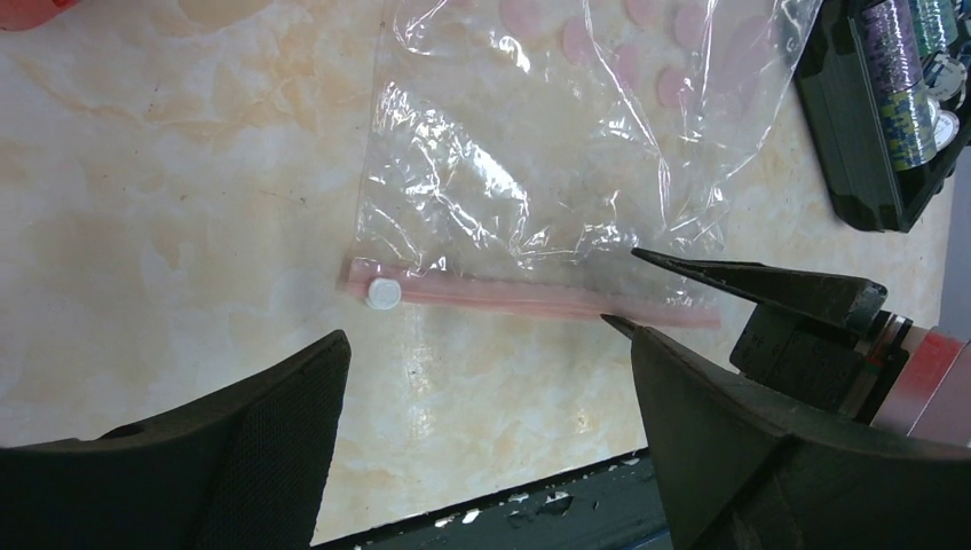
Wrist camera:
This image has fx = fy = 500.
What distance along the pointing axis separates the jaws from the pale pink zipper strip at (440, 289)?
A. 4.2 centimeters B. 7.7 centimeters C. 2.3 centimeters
B.

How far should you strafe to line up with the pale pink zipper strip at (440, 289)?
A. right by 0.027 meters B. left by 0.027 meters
B.

